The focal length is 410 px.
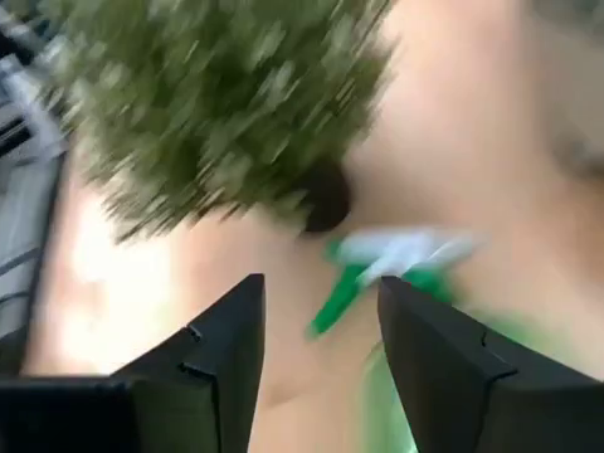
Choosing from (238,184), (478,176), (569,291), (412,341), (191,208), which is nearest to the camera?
(412,341)

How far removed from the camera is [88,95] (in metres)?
0.153

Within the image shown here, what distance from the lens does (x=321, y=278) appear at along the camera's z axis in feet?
0.907

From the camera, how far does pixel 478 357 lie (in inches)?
2.52

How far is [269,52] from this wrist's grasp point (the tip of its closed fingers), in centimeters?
9.6

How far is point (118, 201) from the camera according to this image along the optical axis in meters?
0.190

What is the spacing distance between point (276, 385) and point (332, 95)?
0.175 metres

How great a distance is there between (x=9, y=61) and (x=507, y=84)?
62.5cm

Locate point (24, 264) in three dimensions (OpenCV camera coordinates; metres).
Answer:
(-0.312, 0.043, 0.446)

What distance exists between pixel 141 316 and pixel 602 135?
0.344 meters

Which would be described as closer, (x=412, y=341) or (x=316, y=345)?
(x=412, y=341)

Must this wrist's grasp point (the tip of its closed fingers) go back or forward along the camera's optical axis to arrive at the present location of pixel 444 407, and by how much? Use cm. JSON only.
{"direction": "back", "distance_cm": 3.8}

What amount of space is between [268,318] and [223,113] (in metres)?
0.161

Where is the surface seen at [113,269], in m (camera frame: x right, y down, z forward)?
(-0.177, 0.041, 0.377)

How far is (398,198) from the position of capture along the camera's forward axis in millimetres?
283

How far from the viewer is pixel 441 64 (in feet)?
1.078

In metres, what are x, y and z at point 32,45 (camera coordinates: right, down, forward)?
(-0.383, -0.256, 0.561)

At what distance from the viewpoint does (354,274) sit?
24.5cm

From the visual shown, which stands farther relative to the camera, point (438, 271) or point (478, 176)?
point (478, 176)

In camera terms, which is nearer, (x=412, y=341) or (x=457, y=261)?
(x=412, y=341)

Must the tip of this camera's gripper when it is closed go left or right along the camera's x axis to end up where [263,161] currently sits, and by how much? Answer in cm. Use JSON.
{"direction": "left", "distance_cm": 2.2}

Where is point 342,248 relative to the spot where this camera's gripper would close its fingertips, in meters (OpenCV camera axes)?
(0.019, -0.004, 0.152)

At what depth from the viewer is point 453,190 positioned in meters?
0.267

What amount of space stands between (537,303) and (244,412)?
0.614 feet

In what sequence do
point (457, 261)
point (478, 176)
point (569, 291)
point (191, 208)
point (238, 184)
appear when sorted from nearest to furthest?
point (238, 184)
point (191, 208)
point (569, 291)
point (457, 261)
point (478, 176)

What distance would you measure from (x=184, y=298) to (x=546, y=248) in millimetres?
249

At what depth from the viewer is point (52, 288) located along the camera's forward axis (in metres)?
0.405
